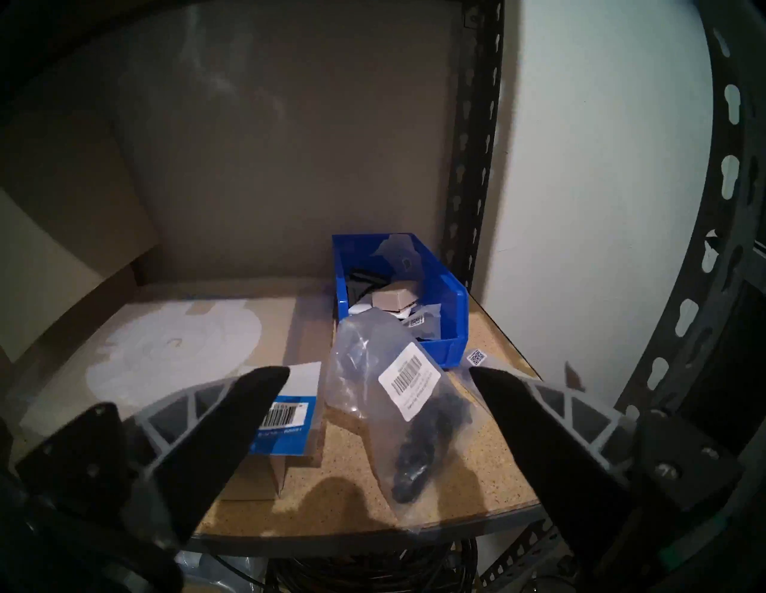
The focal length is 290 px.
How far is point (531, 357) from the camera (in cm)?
56.2
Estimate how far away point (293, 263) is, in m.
0.41
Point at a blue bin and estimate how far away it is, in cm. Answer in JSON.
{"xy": [352, 250], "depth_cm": 36.9}
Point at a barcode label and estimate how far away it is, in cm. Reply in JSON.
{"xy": [410, 380], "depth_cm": 17.2}
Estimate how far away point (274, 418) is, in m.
0.14
